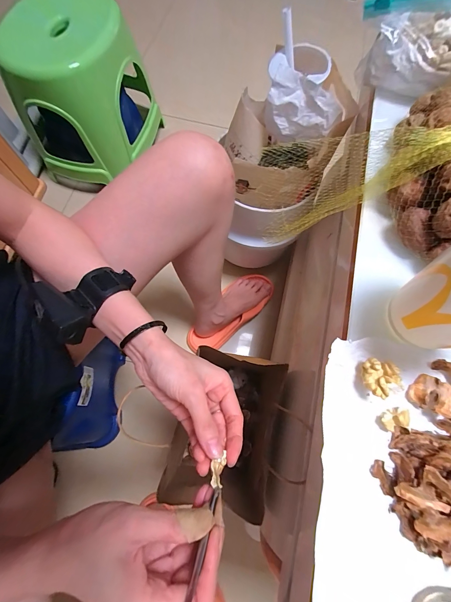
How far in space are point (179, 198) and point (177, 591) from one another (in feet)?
1.072

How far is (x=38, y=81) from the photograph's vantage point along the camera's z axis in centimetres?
57.9

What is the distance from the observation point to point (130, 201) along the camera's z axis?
307 millimetres

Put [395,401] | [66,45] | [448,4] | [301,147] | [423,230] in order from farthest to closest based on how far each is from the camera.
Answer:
[66,45]
[301,147]
[448,4]
[423,230]
[395,401]

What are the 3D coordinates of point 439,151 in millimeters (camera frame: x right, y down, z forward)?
(181, -126, 231)

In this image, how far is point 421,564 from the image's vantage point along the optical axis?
18.3cm

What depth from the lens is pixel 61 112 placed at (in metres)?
0.618

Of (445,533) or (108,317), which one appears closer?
(445,533)

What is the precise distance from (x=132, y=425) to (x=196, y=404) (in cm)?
51.6

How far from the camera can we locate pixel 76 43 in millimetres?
609

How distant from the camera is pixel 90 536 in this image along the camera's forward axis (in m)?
0.181

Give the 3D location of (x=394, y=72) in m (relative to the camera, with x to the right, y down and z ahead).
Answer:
(0.193, -0.261, 0.314)

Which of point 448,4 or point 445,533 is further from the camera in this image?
point 448,4

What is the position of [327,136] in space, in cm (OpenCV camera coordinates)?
(15.4, -24.9, 41.4)

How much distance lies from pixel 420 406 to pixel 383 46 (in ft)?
1.241

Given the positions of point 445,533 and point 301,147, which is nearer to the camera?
point 445,533

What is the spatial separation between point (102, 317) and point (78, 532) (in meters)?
0.173

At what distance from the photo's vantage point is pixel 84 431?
0.568 metres

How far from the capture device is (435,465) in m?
0.185

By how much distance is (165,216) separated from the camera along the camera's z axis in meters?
0.318

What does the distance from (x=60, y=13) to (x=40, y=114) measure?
0.216 metres

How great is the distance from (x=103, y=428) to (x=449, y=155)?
2.373 ft

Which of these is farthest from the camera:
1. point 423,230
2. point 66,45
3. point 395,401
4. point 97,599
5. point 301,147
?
point 66,45
